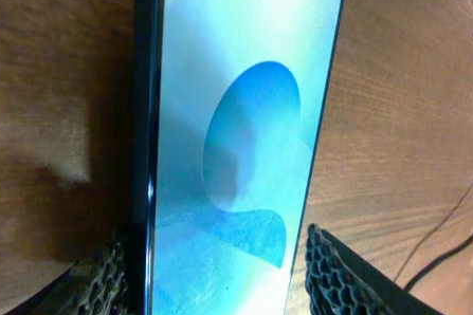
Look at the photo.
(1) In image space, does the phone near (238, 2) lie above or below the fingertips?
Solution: above
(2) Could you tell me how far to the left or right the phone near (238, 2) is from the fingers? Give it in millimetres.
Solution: right by 5 mm
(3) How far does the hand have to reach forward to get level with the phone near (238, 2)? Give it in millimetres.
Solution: 12 mm
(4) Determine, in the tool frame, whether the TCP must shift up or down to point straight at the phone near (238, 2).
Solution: up
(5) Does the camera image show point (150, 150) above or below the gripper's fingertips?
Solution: above
